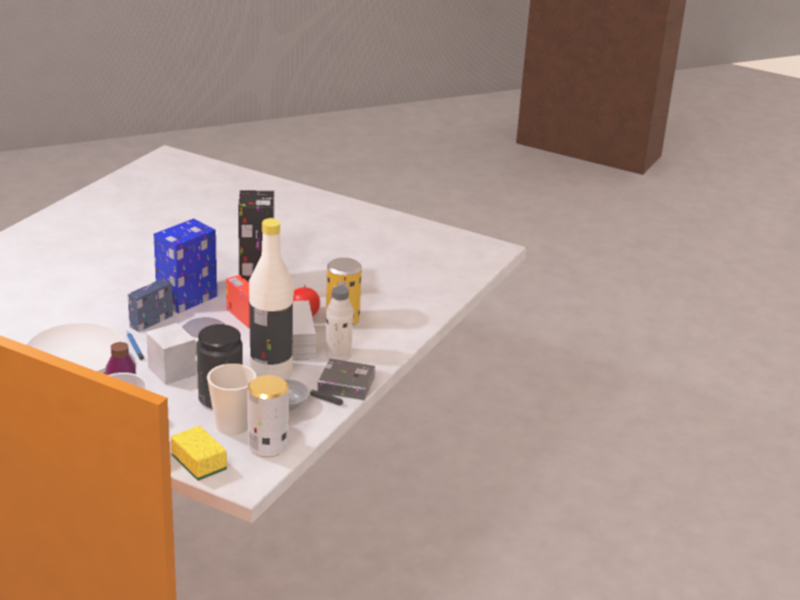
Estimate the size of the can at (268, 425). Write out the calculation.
Actual size ~ 13.3 cm
Opposite edges: (268, 375), (268, 456)
Size in the image = 456 - 375 = 81 px
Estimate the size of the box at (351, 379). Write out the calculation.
Actual size ~ 9.1 cm
Opposite edges: (321, 375), (371, 383)
Size in the image = sqrt((371 - 321)**2 + (383 - 375)**2) = 51 px
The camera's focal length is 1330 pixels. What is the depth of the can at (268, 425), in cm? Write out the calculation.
Distance from the camera = focal length * actual size / size in the image = 1330 * 13.3 / 81 = 218.4 cm
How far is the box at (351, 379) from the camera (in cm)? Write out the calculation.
Distance from the camera = focal length * actual size / size in the image = 1330 * 9.1 / 51 = 237.3 cm
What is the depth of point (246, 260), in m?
2.576
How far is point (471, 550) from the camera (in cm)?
319.2
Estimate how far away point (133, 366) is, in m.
2.229
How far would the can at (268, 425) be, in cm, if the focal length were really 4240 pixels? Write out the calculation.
Distance from the camera = focal length * actual size / size in the image = 4240 * 13.3 / 81 = 696.2 cm
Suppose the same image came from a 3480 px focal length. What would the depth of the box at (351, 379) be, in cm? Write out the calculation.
Distance from the camera = focal length * actual size / size in the image = 3480 * 9.1 / 51 = 620.9 cm
